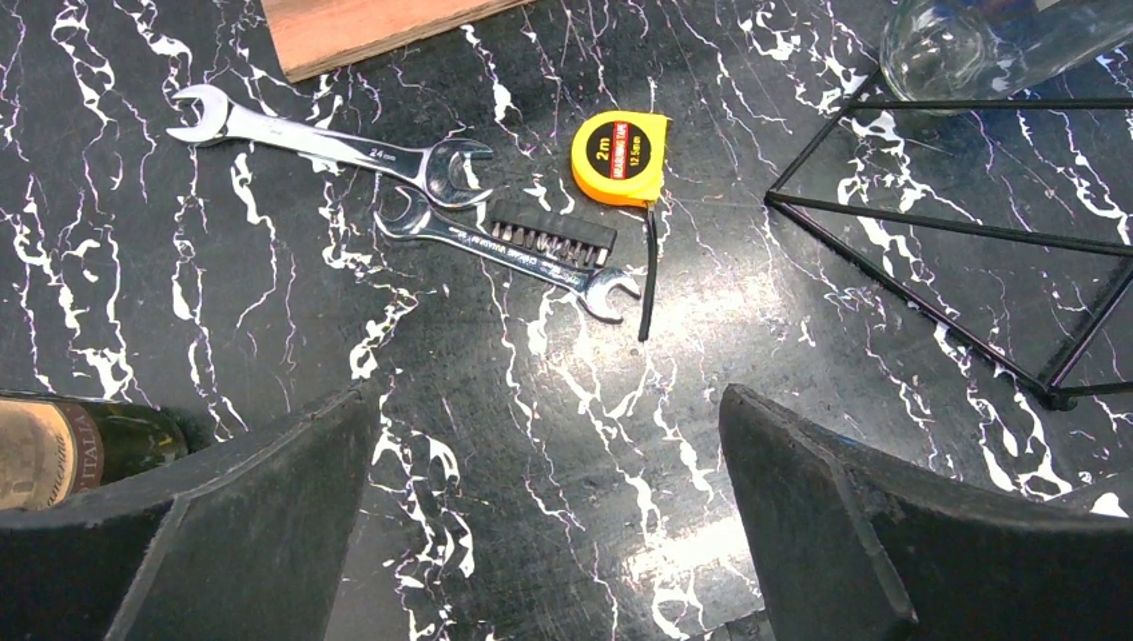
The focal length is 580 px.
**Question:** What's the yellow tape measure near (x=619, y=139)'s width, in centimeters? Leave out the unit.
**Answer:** 5.5

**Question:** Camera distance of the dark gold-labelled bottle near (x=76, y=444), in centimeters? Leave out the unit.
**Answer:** 25.6

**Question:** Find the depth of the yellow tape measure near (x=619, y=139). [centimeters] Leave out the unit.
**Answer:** 35.1

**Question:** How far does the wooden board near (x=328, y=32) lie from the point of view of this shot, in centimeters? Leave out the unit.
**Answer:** 38.6

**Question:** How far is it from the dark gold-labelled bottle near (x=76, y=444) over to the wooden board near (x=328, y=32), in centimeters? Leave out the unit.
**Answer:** 28.9

